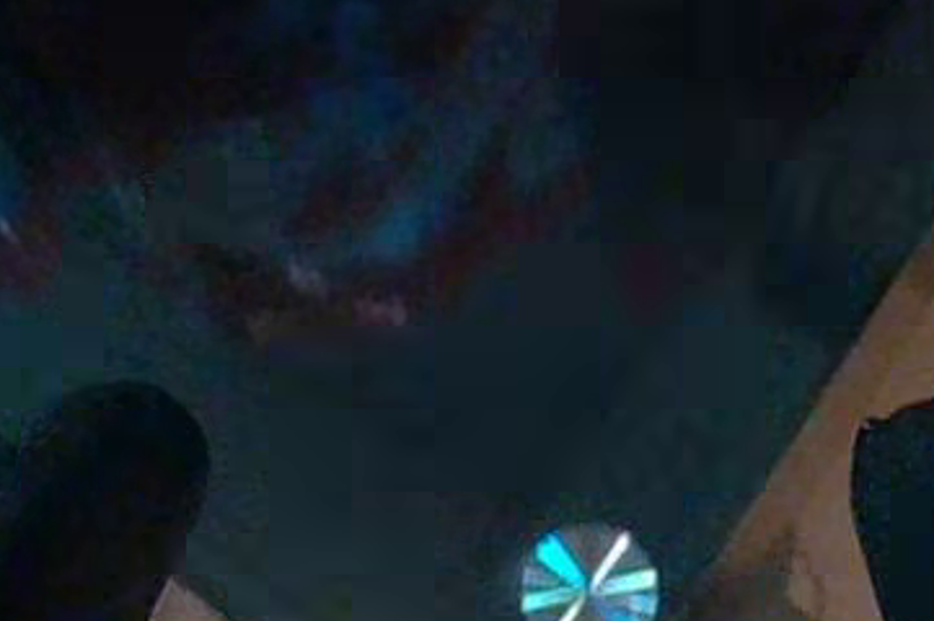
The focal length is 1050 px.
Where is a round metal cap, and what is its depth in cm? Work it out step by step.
Location: (586, 573)
Edges: (521, 593), (658, 593)
Span in the image = 658 - 521 = 137 px
Physical span ≈ 2.8 cm
Distance from the camera = focal length * physical span / span in the image = 1050 * 2.8 / 137 = 21.5 cm
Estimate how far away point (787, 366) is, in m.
0.235
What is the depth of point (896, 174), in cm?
25.0
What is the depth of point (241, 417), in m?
0.247
